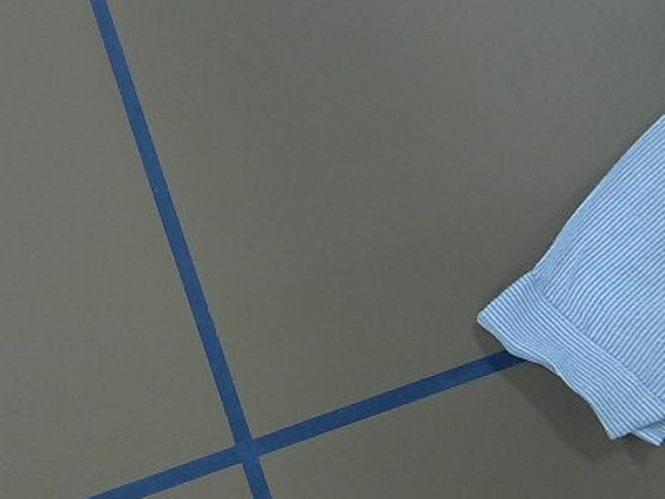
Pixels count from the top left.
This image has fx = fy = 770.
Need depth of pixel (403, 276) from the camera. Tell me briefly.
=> From where the picture was taken, pixel (403, 276) is about 45.0 cm away.
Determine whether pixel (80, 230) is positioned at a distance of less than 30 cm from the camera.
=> No
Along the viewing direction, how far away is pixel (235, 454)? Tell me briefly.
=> The range from the camera to pixel (235, 454) is 42.8 cm.
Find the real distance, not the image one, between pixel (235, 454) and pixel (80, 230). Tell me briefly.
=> The estimated distance from pixel (80, 230) to pixel (235, 454) is 16.2 cm.
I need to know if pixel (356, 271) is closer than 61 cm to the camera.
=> Yes
